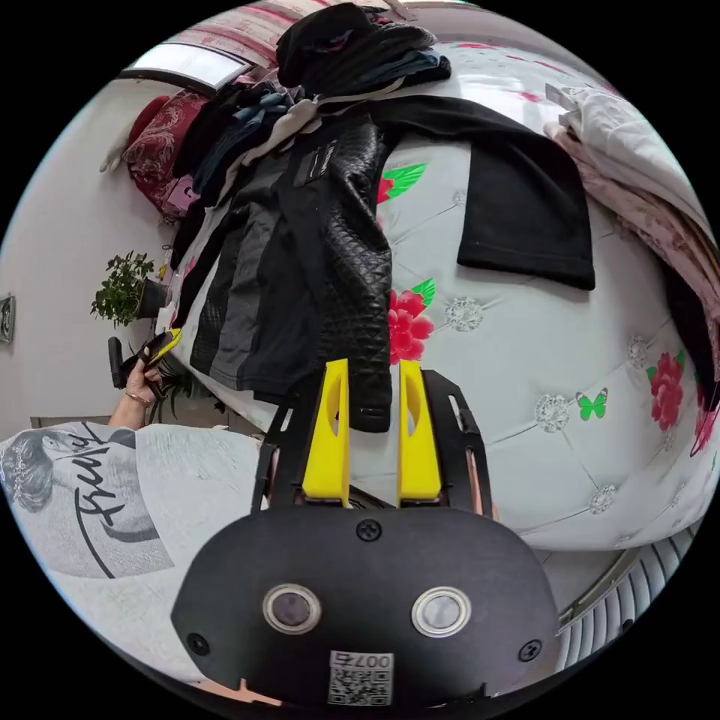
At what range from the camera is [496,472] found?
6.62 inches

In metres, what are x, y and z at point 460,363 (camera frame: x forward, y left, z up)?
(0.197, -0.101, 0.003)

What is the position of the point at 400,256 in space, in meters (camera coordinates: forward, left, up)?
(0.233, -0.049, 0.134)

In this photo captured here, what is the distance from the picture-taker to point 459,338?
0.652 ft

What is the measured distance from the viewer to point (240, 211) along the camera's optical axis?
44.8cm

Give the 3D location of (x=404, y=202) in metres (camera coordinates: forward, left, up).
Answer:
(0.232, -0.061, 0.222)

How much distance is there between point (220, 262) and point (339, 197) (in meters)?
0.409

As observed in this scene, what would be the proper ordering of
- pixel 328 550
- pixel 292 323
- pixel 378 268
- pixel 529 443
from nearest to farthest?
pixel 328 550, pixel 529 443, pixel 378 268, pixel 292 323

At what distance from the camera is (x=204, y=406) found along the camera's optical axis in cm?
158.1

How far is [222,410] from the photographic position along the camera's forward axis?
1747mm

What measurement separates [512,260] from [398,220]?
0.152 metres

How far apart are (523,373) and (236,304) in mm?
486

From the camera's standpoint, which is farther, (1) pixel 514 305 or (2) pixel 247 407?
(2) pixel 247 407

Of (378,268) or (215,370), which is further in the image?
(215,370)

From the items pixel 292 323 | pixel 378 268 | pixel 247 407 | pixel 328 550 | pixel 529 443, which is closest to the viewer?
pixel 328 550

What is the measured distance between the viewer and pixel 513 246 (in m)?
0.162

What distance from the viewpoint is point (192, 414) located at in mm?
1482

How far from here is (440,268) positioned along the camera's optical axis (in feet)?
0.688

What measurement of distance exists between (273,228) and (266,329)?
218 millimetres

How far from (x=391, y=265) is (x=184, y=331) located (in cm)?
83.2

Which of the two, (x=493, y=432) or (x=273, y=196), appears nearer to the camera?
(x=493, y=432)

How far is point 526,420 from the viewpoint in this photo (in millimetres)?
161

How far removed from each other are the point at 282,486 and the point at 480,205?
303 millimetres
